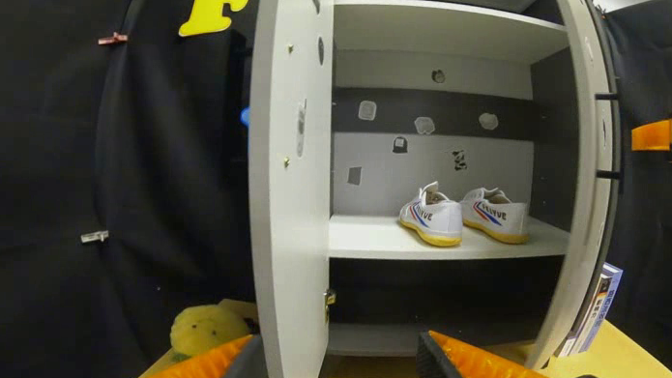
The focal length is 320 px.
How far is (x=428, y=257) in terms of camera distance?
43.2 cm

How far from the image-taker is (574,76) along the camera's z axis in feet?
1.408

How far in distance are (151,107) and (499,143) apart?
3.213ft

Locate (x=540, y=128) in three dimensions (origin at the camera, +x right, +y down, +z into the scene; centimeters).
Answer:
(48.2, -16.6, 60.5)

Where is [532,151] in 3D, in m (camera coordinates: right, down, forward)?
(0.487, -0.108, 0.652)

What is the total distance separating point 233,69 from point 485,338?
0.943m

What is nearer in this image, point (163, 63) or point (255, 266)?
point (255, 266)

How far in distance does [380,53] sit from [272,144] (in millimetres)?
612

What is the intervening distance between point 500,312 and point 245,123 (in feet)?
2.642

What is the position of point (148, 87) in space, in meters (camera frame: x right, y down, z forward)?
(-0.583, -0.360, 0.787)

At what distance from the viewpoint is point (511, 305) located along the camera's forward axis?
1.705 feet

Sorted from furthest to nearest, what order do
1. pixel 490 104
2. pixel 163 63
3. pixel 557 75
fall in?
pixel 163 63 > pixel 490 104 > pixel 557 75

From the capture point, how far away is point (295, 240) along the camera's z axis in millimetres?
253

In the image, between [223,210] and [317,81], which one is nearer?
[317,81]

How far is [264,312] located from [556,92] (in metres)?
0.697

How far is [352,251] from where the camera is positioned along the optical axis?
44.2 cm

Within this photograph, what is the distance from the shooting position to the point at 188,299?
862mm

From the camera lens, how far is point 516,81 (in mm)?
637

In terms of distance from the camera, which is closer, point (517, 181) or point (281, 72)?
point (281, 72)

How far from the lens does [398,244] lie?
0.469m

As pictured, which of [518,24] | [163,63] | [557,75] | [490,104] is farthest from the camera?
[163,63]

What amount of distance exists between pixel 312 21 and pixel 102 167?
2.792ft

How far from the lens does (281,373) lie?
20.7 centimetres
